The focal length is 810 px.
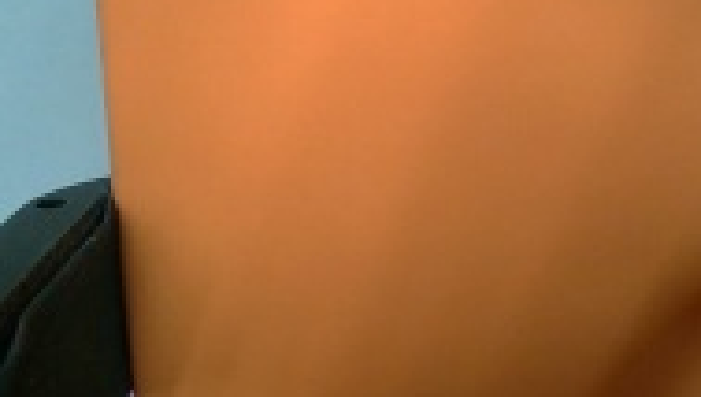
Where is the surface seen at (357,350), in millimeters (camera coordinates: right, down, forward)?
(1, 16, 83)

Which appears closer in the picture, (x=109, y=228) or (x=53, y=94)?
(x=109, y=228)

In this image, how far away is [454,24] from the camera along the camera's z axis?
76mm

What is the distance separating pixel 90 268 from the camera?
79 mm

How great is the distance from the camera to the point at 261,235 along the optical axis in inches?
3.20

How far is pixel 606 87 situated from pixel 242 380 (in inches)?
1.86

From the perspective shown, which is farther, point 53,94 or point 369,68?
point 53,94

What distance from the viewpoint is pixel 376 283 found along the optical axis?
8.2 cm

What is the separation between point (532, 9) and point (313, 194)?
28mm

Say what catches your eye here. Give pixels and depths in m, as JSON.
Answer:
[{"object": "case", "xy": [450, 153], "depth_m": 0.079}]

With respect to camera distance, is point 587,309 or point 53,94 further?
point 53,94

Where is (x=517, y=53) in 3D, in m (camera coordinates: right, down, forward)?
(0.016, -0.014, 0.077)

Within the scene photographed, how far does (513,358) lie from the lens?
8.4cm

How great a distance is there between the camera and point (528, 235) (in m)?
0.080

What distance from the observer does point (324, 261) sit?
0.082 m

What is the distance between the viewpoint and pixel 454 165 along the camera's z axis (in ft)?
0.260

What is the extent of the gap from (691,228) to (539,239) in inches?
0.62
